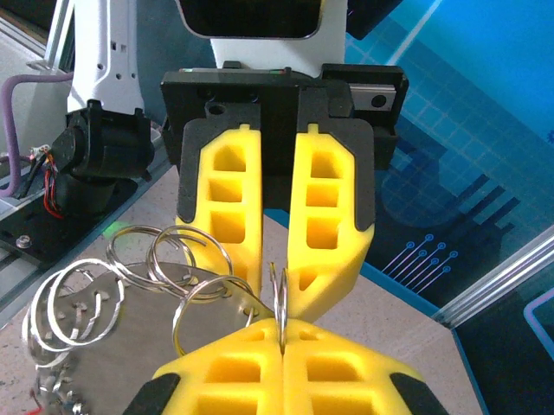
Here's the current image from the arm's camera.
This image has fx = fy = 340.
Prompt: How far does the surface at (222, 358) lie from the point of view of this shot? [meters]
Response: 0.071 meters

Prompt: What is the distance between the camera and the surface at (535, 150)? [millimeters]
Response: 631 millimeters

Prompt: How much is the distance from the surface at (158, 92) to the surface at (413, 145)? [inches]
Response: 20.1 inches

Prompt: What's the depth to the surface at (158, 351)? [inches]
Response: 3.7 inches

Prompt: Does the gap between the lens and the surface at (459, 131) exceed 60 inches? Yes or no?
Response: no

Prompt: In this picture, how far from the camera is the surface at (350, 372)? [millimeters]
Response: 71 millimeters

